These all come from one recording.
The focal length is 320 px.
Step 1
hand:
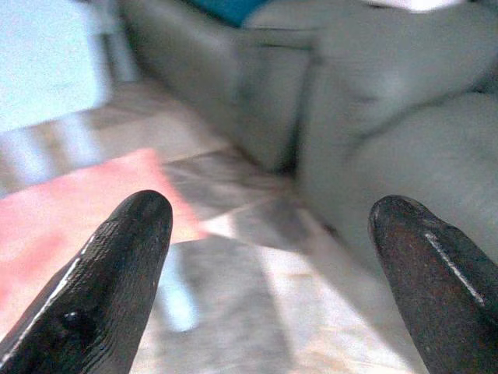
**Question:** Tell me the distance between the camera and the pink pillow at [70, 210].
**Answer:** That's 57.4 cm.

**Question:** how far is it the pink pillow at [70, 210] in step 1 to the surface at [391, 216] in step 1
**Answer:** That's roughly 61.0 cm.

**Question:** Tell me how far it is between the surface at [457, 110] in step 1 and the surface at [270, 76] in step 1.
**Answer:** Straight line: 47.8 cm.

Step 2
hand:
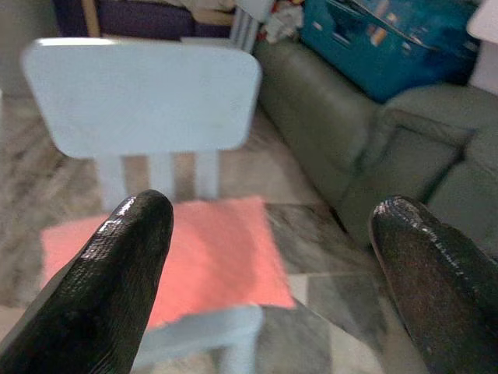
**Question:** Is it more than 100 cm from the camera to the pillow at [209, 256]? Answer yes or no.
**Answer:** No

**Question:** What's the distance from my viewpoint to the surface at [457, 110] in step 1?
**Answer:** Close to 78.8 cm.

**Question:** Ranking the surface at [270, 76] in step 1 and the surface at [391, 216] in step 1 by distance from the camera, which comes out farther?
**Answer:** The surface at [270, 76] in step 1 is the farther one.

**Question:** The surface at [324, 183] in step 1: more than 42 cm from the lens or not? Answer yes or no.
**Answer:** Yes

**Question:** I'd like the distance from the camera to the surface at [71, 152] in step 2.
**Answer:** Roughly 54.0 cm.

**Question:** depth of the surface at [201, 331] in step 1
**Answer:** 80.5 cm, roughly.

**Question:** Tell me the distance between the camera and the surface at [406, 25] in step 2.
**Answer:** Around 81.0 cm.

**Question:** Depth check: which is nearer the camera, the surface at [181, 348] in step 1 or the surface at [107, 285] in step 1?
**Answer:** The closer one is the surface at [107, 285] in step 1.

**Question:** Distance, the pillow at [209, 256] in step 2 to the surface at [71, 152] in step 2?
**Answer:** approx 29.4 cm

